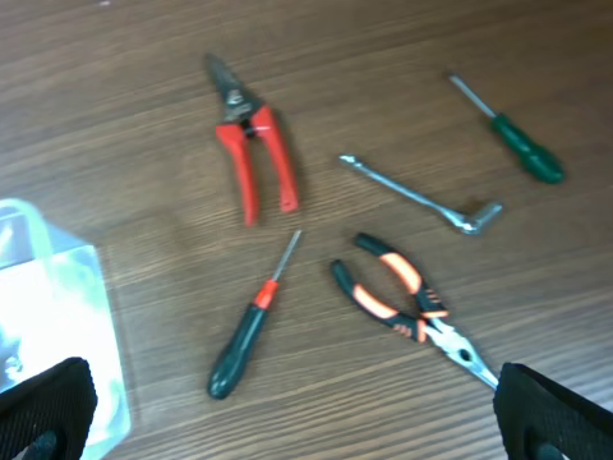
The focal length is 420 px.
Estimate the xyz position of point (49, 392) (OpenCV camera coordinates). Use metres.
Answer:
(-0.049, 0.031, 0.077)

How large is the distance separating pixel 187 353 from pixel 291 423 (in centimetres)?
9.9

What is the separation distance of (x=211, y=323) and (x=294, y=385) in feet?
0.269

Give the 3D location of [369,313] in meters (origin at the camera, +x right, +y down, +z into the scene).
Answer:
(0.048, 0.064, 0.320)

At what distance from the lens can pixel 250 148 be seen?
0.366 meters

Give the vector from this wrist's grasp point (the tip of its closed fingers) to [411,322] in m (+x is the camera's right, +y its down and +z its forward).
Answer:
(0.083, 0.036, 0.221)

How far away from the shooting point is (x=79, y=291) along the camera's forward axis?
337 mm

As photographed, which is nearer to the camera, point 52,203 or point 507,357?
point 507,357

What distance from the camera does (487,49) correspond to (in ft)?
1.256

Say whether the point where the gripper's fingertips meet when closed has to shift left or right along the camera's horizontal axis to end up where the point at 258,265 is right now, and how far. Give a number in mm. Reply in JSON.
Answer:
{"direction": "left", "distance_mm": 37}

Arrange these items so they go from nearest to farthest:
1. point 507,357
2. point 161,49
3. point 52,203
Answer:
point 507,357, point 52,203, point 161,49

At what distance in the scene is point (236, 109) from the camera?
1.188 ft

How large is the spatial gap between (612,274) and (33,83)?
1.762ft

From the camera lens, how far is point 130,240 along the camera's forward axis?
0.349 m

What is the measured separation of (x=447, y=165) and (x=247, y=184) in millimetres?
172

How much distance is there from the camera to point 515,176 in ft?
1.168

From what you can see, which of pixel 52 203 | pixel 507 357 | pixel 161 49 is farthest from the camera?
pixel 161 49

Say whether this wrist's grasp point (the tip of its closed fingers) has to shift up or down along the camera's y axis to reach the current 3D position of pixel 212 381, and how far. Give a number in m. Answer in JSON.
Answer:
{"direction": "down", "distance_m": 0.079}

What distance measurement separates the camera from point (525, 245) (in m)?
0.343

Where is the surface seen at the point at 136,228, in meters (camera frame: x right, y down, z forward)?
(-0.147, -0.002, 0.352)

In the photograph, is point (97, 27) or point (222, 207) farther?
point (97, 27)

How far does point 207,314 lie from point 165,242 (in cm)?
7.2

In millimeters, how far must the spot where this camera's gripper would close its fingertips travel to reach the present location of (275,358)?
243

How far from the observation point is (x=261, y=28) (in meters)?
0.392

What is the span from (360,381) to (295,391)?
0.051 metres

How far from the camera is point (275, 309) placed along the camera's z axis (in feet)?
1.100

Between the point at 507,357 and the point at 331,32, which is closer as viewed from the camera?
the point at 507,357
